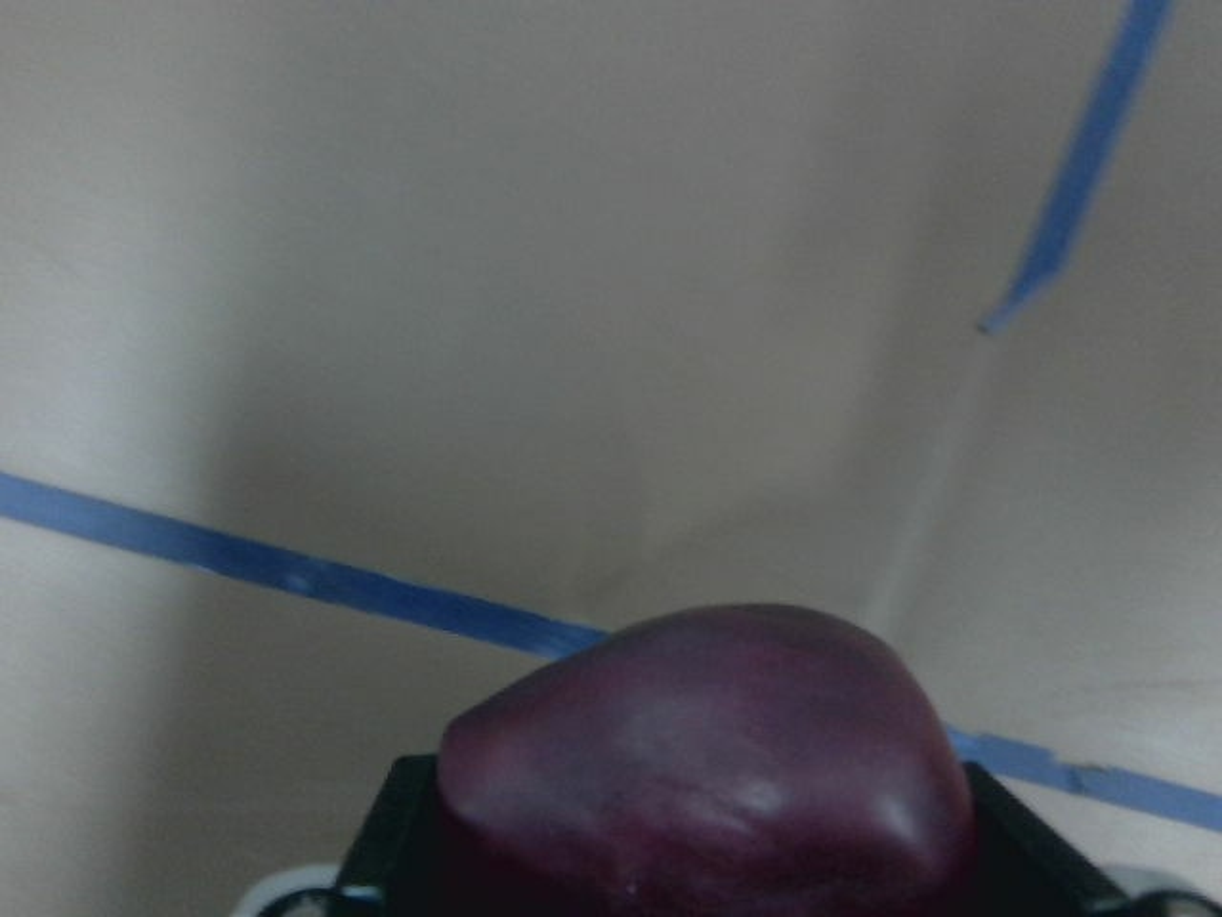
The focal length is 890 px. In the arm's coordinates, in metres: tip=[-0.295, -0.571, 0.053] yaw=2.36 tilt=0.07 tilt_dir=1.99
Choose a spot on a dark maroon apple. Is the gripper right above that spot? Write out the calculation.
Dark maroon apple: pixel (736, 759)
Spot straight below the gripper: (684, 779)
Error right in the image ≈ 0.004 m
Error up in the image ≈ 0.018 m
Image right, in the arm's axes = (cos(yaw), sin(yaw)) = (cos(2.36), sin(2.36)) = (-0.710, 0.704)
Image up, in the arm's axes = (-sin(yaw), cos(yaw)) = (-0.704, -0.710)
Move = error right * image right + error up * image up = 0.004 * (-0.710, 0.704) + 0.018 * (-0.704, -0.710) = (-0.016, -0.010) m
Target = tip + move = (-0.295, -0.571) + (-0.016, -0.010) = (-0.311, -0.581) m
Length of the move = sqrt((-0.016)^2 + (-0.010)^2) = 0.019 m
Lined up (within 0.02 m)? 0.019 < 0.02, so yes
